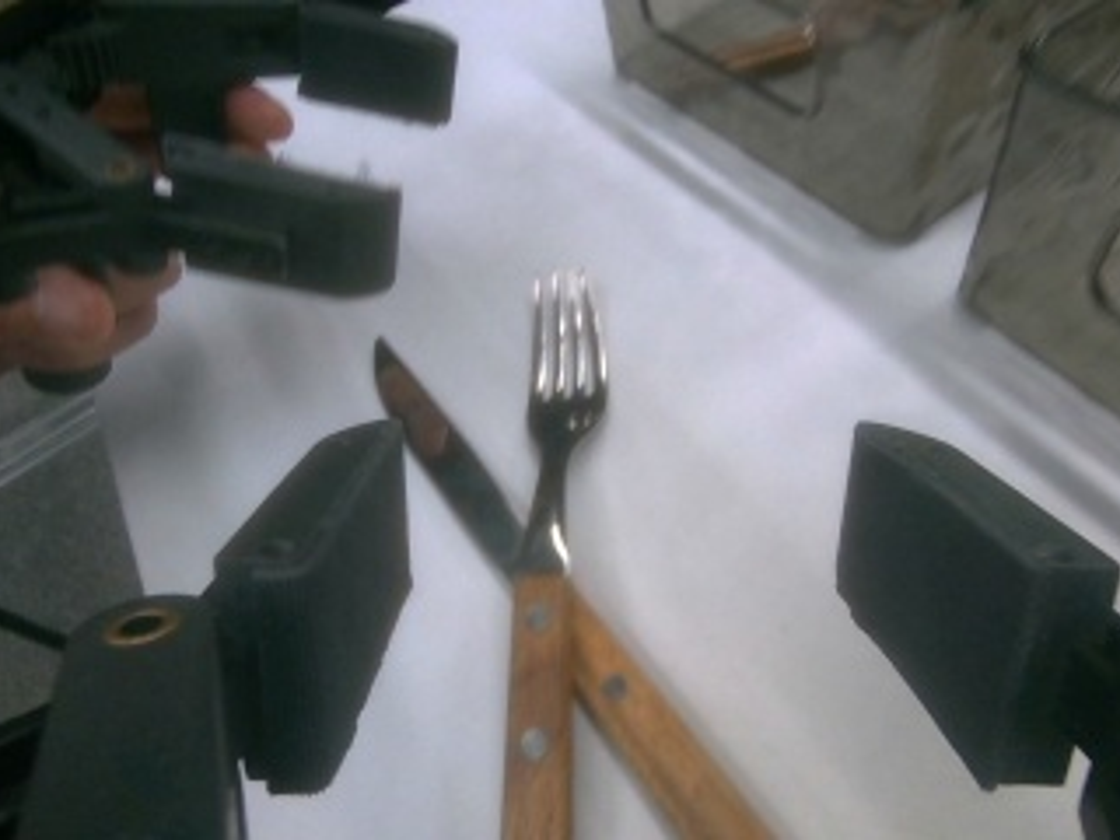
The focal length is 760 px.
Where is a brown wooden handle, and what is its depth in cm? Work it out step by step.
Position in the image: (537, 715)
Endpoints: (509, 706), (572, 706)
Size in pixels = 572 - 509 = 63 px
Real size ~ 1.4 cm
Depth = focal length * real size / size in pixels = 760 * 1.4 / 63 = 16.9 cm
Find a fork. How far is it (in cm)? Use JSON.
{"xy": [568, 362], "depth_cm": 23.6}
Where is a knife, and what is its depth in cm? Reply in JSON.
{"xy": [624, 705], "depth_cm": 16.8}
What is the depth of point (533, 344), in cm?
24.4
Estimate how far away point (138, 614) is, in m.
0.065
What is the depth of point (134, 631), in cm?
6.5
